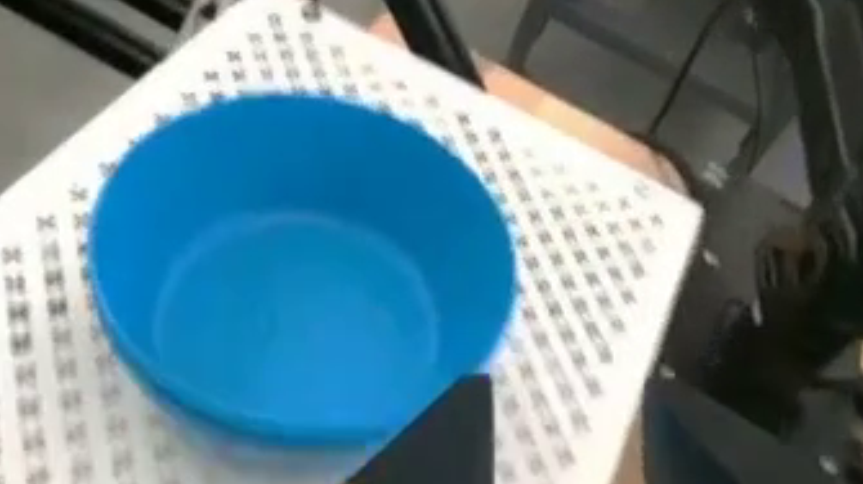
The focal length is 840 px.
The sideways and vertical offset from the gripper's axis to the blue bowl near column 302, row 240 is 7.5 centimeters left and 2.8 centimeters down.
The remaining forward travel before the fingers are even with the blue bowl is 17.8 centimeters.
